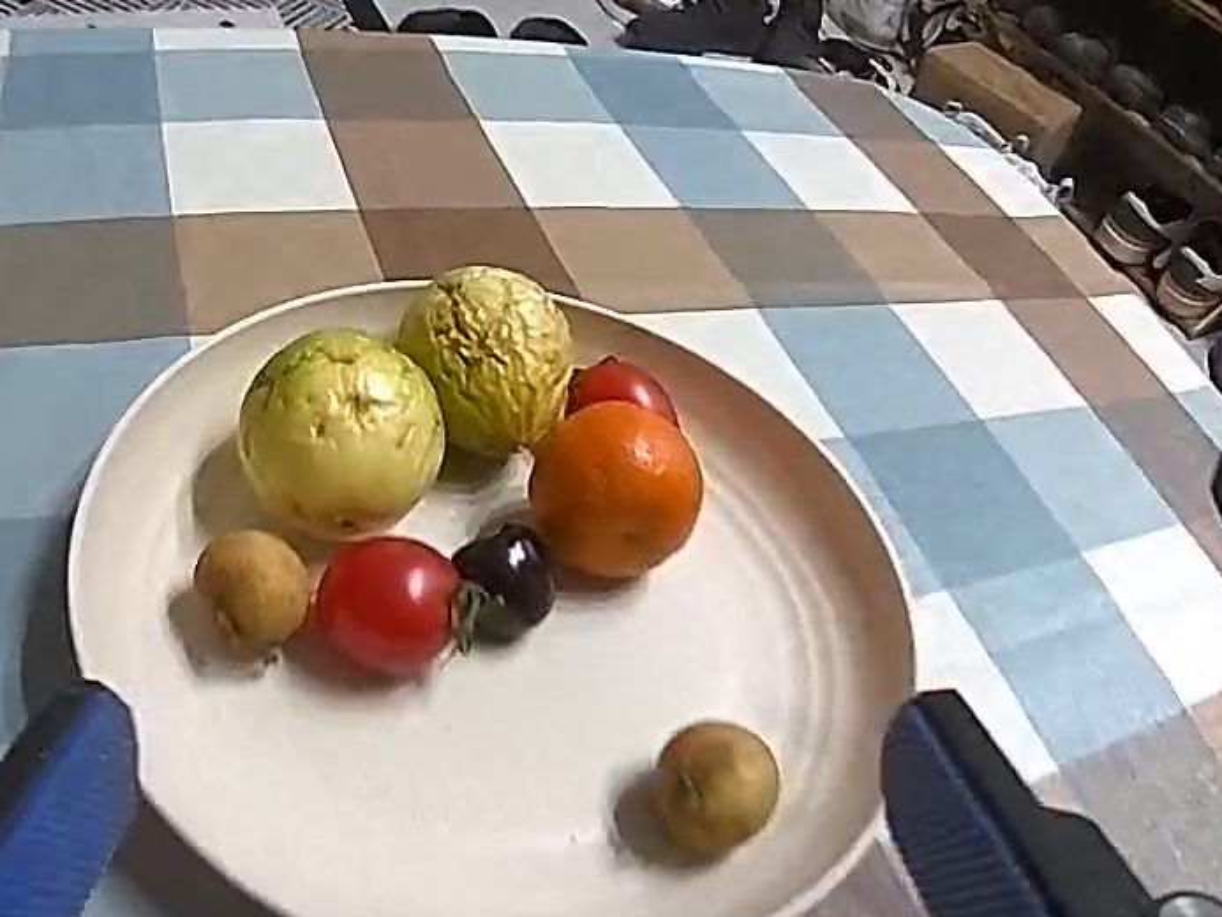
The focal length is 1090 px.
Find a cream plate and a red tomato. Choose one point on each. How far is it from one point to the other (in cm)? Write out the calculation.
Cream plate: at (452, 826), depth ≈ 28.1 cm
Red tomato: at (383, 596), depth ≈ 29.5 cm
Difference in the image plane ≈ 6.5 cm
Depth difference = 29.5 - 28.1 = 1.4 cm
Distance = sqrt(difference in the image plane^2 + depth difference^2) = sqrt(6.5^2 + 1.4^2) = 6.6 cm
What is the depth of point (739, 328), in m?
0.49
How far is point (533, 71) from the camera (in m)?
0.65
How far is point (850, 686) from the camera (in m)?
0.33
